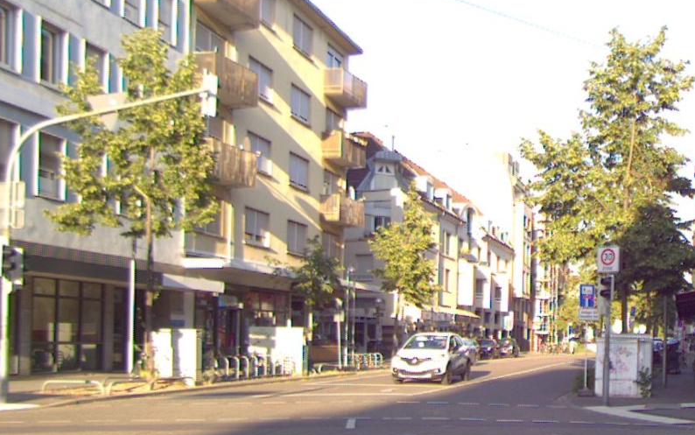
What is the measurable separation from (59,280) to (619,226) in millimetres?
17896

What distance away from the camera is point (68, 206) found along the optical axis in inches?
947

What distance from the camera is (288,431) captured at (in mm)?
12748

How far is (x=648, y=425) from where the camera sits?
14.0m

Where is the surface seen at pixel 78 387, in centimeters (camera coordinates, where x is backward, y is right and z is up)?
(-2206, -628, -397)

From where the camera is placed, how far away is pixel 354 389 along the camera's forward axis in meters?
21.0

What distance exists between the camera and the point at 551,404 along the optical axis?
1809 cm

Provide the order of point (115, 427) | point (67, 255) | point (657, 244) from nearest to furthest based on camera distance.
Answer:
point (115, 427), point (657, 244), point (67, 255)

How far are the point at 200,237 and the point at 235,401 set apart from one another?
57.0 feet

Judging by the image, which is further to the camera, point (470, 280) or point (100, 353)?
point (470, 280)

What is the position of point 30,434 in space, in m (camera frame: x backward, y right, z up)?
(-12.59, -4.21, -2.88)

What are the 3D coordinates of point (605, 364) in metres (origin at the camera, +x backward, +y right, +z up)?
(-21.97, 6.79, -3.69)

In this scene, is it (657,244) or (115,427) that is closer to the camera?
(115,427)

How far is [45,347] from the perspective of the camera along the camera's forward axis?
27.4 meters

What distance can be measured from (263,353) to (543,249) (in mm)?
11044

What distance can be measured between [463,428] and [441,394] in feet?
23.3

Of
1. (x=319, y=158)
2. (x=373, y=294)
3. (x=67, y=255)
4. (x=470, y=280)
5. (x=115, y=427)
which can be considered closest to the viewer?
(x=115, y=427)

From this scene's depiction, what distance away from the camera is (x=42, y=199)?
27.4 metres

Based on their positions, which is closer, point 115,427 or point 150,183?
point 115,427

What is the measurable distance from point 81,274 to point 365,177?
109 feet

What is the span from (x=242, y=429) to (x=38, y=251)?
13076 mm

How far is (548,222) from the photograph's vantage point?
2616 cm

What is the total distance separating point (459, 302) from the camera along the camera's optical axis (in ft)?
235
